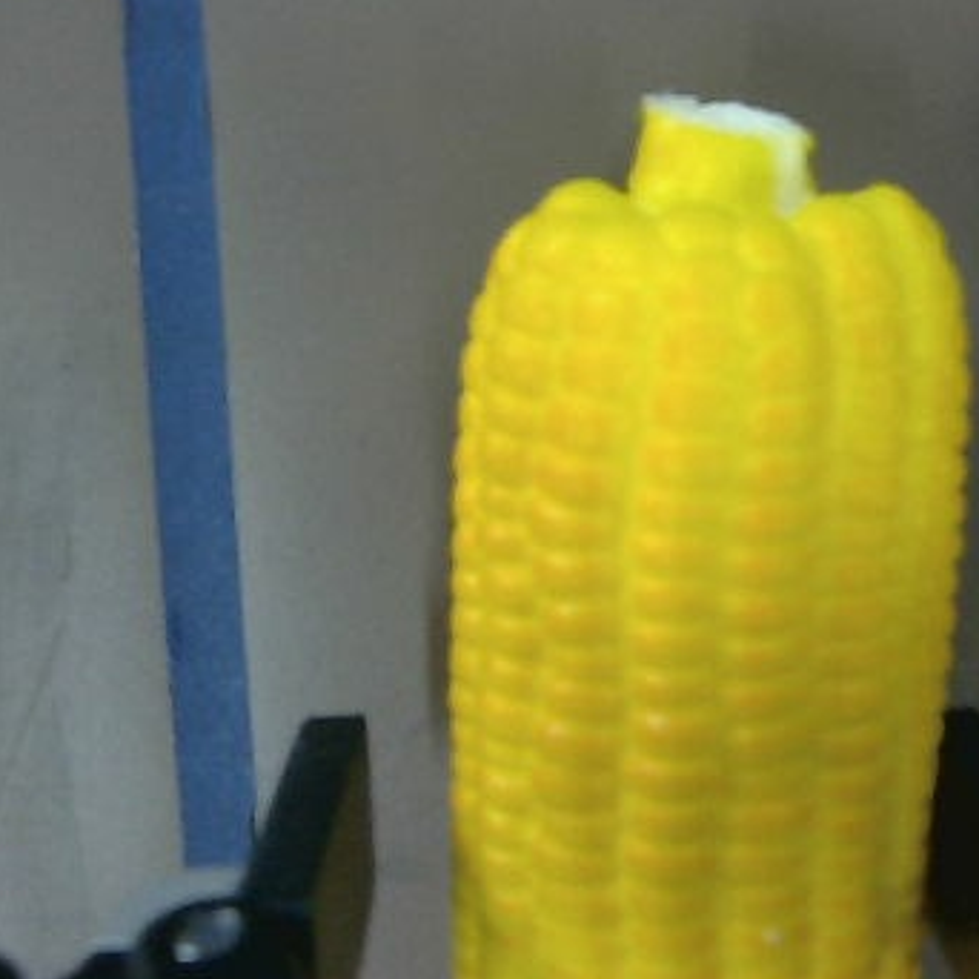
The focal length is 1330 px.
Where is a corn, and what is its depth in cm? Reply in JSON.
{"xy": [705, 585], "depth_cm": 11.4}
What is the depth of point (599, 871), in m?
0.117
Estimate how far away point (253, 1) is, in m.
0.158
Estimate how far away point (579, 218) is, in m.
0.119
